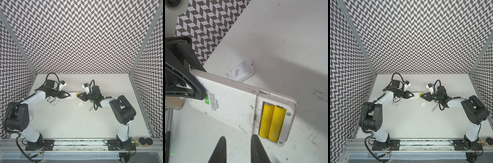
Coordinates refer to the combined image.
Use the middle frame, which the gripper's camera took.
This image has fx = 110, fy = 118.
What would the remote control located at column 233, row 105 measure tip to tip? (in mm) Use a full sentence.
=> Measured end to end, the remote control located at column 233, row 105 is approximately 100 mm.
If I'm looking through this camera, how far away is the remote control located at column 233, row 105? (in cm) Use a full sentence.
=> The remote control located at column 233, row 105 appears at a camera distance of 12.5 cm.
